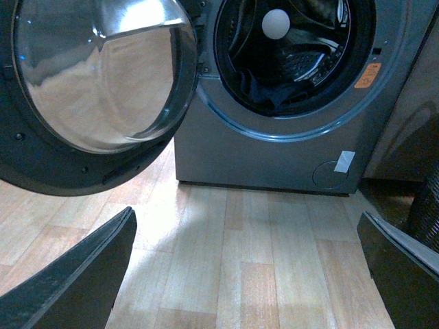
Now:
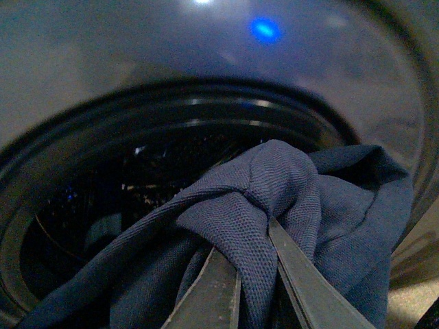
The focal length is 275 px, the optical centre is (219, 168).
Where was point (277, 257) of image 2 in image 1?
on the gripper
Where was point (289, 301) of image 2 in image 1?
on the gripper
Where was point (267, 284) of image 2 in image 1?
on the gripper
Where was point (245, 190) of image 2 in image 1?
moved
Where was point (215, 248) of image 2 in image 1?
on the gripper
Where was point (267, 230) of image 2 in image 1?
on the gripper
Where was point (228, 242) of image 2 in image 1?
on the gripper
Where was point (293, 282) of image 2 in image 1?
on the gripper
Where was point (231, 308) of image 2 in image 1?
on the gripper
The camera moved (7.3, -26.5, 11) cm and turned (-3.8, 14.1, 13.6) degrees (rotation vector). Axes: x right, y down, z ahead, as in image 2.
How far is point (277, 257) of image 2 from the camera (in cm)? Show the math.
In image 1: it moves with the camera, so can't triangulate
Depth ≈ 7.1 cm
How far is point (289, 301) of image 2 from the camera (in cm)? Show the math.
In image 1: it moves with the camera, so can't triangulate
Depth ≈ 6.3 cm
